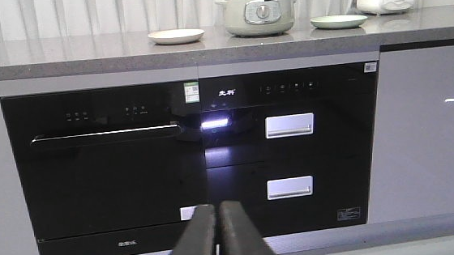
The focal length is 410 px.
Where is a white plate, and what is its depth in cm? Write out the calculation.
Location: (185, 37)
Edges: (148, 36), (201, 36)
Size in pixels = 201 − 148 = 53 px
Real size ≈ 17.9 cm
Depth = focal length × real size ÷ size in pixels = 410 × 17.9 ÷ 53 = 138.5 cm
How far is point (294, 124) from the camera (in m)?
1.349
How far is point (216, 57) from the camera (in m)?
1.223
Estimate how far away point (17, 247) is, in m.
1.365
